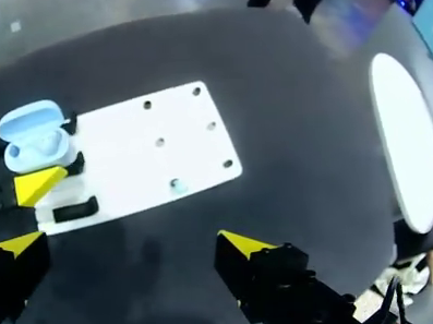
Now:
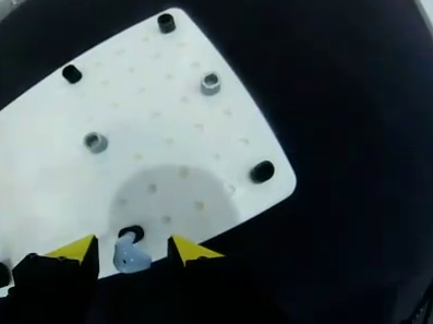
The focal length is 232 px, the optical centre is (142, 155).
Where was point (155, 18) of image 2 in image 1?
[191, 86]
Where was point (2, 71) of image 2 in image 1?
[87, 83]
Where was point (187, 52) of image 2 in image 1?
[204, 109]
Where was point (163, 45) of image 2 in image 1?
[194, 102]
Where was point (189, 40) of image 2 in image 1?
[205, 103]
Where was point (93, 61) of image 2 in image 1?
[158, 101]
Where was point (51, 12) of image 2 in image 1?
[124, 54]
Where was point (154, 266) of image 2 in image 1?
[183, 199]
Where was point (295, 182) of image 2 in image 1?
[242, 171]
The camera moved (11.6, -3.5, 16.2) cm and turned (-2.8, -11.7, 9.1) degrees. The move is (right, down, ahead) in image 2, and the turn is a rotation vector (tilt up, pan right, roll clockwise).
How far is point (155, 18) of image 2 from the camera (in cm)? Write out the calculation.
Match in image 1: (191, 86)
Lens distortion: too large to triangulate
Depth ≈ 15.7 cm
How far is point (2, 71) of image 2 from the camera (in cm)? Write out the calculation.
Match in image 1: (87, 83)
Lens distortion: too large to triangulate
Depth ≈ 20.3 cm
